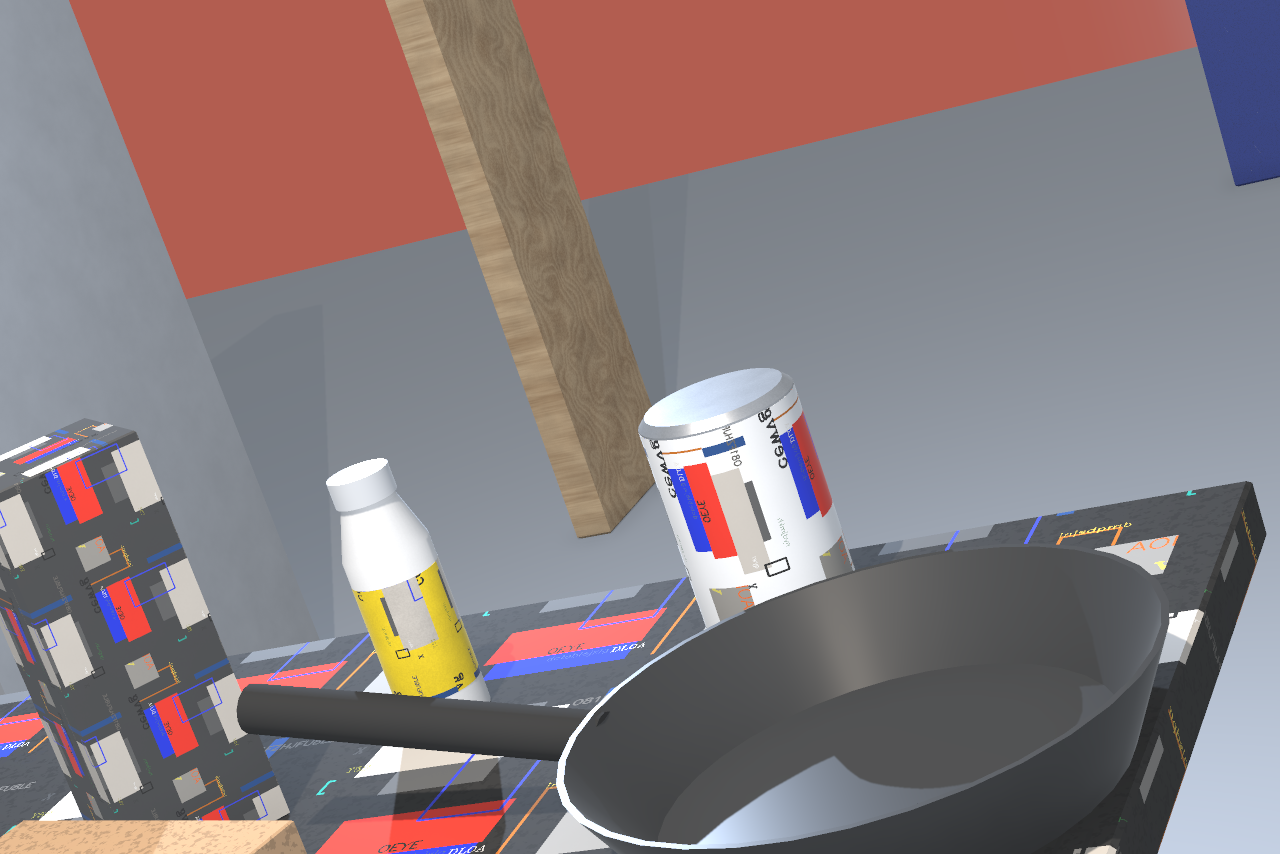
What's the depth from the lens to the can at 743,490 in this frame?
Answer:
Maybe 1.13 m.
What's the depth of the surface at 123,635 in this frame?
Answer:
Maybe 1.10 m.
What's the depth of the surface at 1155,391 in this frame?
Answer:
Maybe 3.33 m.
